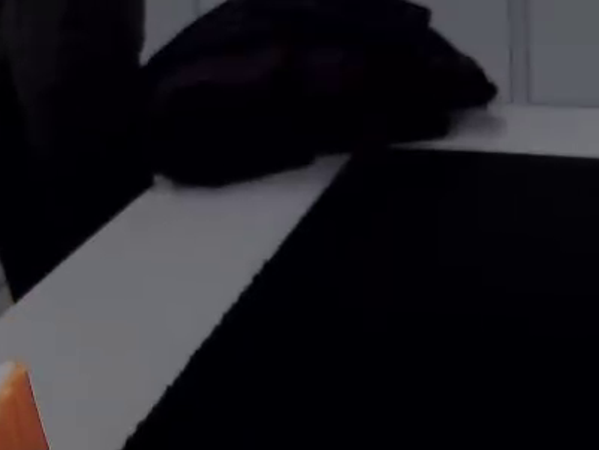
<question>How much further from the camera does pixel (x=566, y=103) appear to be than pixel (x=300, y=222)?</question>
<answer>roughly 2661 mm</answer>
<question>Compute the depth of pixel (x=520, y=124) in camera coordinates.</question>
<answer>roughly 997 mm</answer>
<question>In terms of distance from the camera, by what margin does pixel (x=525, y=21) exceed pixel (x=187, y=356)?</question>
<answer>roughly 2735 mm</answer>
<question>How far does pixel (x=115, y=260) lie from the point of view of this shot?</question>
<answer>roughly 729 mm</answer>
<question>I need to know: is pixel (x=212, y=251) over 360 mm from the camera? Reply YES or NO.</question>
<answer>YES</answer>
